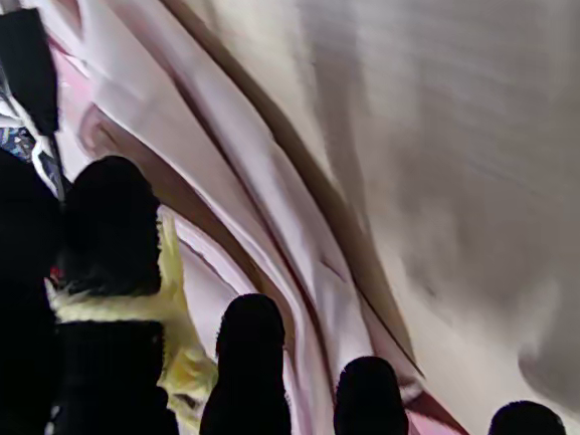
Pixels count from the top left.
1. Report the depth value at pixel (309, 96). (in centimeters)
About 19.5 cm.
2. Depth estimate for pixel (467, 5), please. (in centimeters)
About 11.0 cm.
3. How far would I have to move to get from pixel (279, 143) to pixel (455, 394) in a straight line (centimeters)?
About 12.4 cm.
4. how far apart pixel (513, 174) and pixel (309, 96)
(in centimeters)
About 8.9 cm.
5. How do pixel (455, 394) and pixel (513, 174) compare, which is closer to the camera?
Pixel (513, 174).
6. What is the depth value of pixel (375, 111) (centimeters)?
About 16.0 cm.
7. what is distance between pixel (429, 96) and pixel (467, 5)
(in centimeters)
About 2.9 cm.
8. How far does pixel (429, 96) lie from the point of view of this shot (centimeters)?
About 13.6 cm.
